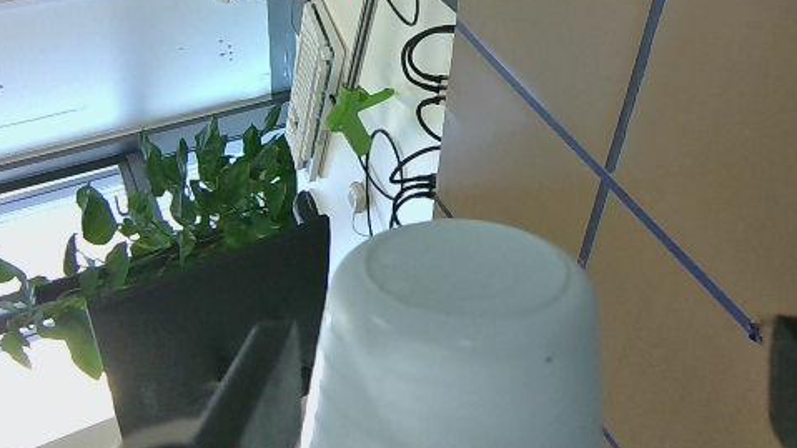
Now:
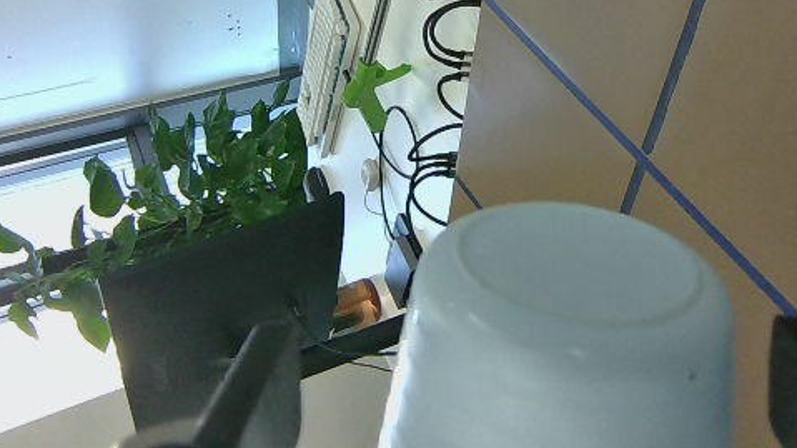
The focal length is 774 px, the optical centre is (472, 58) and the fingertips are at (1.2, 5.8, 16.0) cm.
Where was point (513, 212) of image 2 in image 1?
[422, 227]
